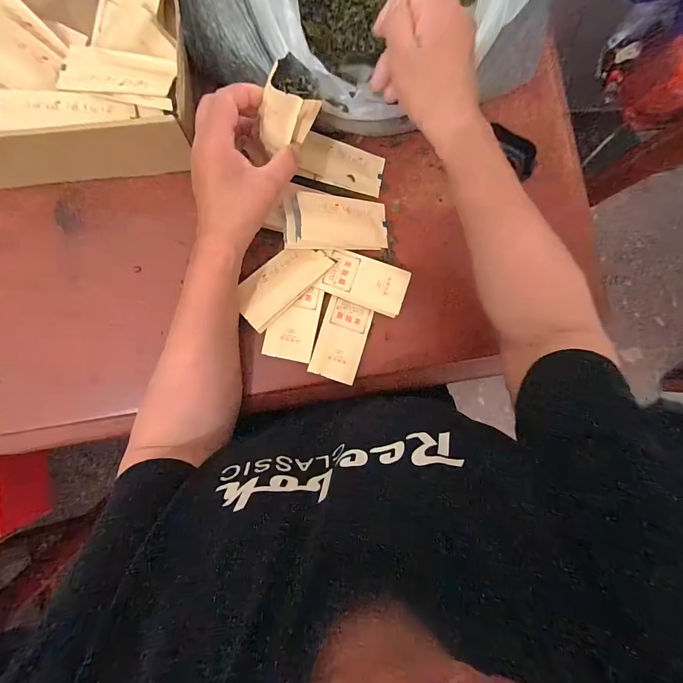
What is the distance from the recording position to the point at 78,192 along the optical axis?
1.302ft

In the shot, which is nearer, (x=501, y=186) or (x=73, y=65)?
(x=501, y=186)

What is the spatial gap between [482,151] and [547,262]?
0.353 ft

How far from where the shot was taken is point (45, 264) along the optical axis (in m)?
0.39

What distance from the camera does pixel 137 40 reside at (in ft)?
1.18

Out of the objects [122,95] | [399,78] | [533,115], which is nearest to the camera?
[399,78]

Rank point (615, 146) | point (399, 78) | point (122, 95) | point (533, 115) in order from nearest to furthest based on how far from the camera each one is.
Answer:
point (399, 78) → point (122, 95) → point (533, 115) → point (615, 146)

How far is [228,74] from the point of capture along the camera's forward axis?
0.37 metres

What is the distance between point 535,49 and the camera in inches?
15.91

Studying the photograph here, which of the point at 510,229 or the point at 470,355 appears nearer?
the point at 510,229

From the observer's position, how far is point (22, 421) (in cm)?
37.5

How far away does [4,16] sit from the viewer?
1.063ft

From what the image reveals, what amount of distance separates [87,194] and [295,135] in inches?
10.00

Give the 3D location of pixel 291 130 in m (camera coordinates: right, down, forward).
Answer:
(-0.043, -0.182, 0.309)

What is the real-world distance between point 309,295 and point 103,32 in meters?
0.34

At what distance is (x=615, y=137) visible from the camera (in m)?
0.69

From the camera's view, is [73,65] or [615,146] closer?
[73,65]

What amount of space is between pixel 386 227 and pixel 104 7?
35.6cm

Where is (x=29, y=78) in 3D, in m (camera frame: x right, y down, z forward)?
(-0.291, -0.245, 0.334)

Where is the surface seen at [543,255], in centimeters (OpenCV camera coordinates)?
(17.3, -7.4, 30.7)

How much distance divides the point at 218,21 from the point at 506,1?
26.7 centimetres

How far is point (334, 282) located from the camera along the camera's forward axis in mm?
390

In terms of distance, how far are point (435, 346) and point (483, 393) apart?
15.7 centimetres
